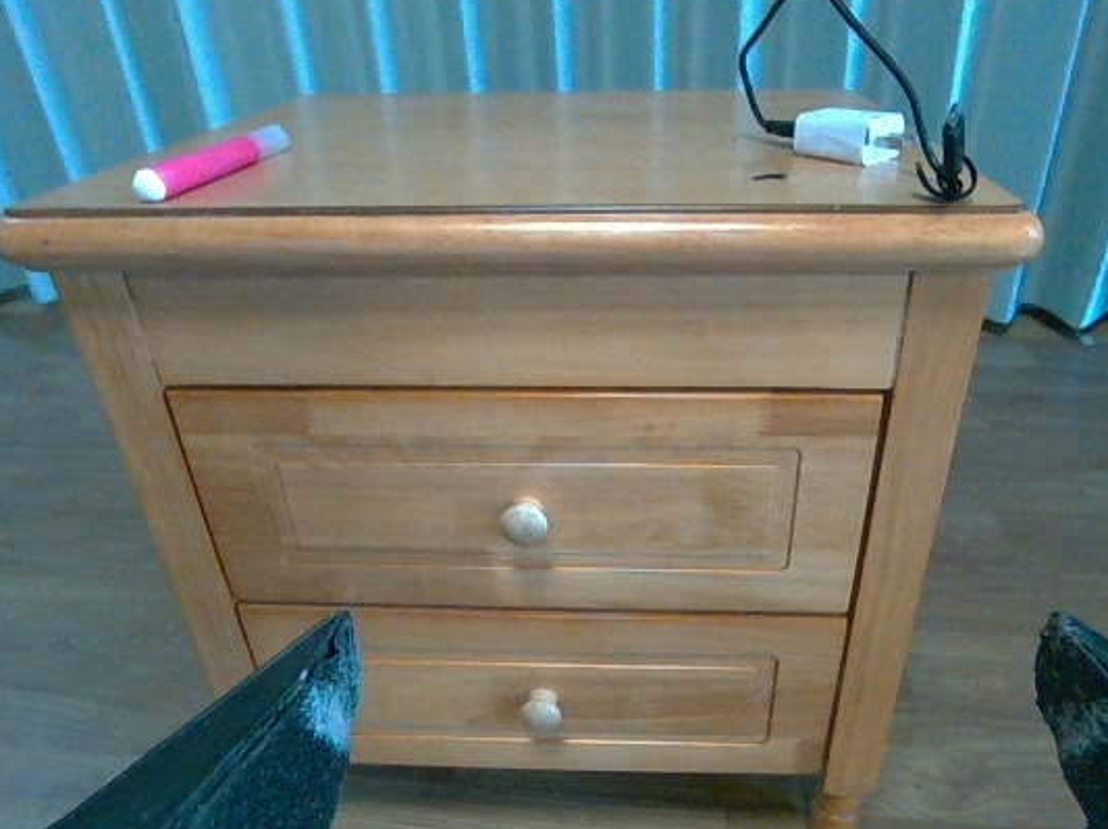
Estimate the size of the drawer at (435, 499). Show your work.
Real span ≈ 36.7 cm
Opposite edges: (201, 497), (866, 504)
Span in pixels = √((866 - 201)² + (504 - 497)²) = 665 px
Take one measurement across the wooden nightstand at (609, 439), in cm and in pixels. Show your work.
Real span ≈ 45.4 cm
Opposite edges: (75, 332), (939, 505)
Span in pixels = √((939 - 75)² + (505 - 332)²) = 881 px
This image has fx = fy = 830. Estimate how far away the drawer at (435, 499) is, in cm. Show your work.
Distance = focal length · real span / span in pixels = 830 · 36.7 / 665 = 45.8 cm
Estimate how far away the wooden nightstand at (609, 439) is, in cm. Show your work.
Distance = focal length · real span / span in pixels = 830 · 45.4 / 881 = 42.8 cm
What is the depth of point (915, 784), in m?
0.680
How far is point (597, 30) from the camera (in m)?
1.264
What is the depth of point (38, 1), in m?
1.239
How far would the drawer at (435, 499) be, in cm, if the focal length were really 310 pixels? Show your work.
Distance = focal length · real span / span in pixels = 310 · 36.7 / 665 = 17.1 cm
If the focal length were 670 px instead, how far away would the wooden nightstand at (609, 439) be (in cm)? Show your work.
Distance = focal length · real span / span in pixels = 670 · 45.4 / 881 = 34.5 cm
